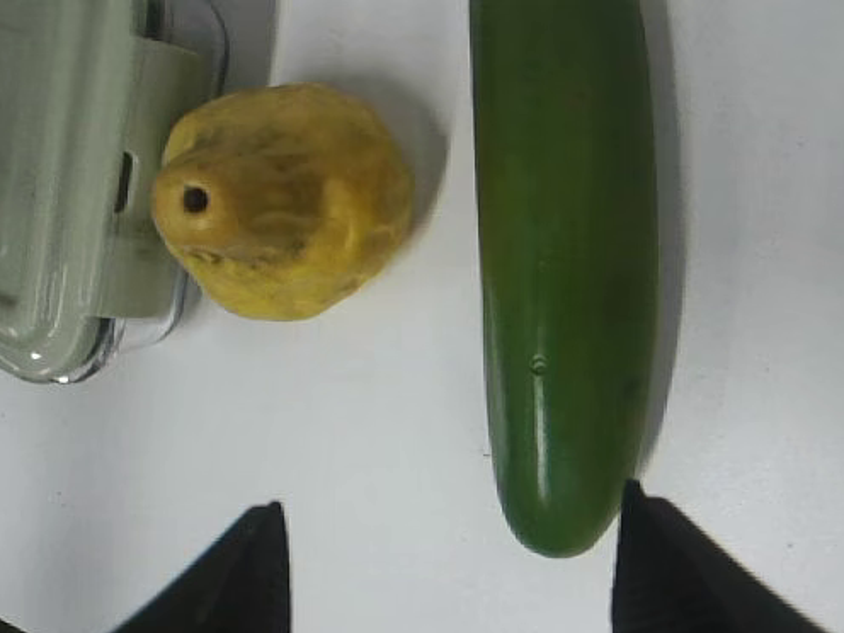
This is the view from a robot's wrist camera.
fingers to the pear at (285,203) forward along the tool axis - 11.1 cm
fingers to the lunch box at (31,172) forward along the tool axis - 16.2 cm
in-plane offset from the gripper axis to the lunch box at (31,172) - 12.4 cm left; 2.4 cm up
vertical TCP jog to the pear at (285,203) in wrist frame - 2.6 cm up
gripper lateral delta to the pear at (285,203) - 4.0 cm left
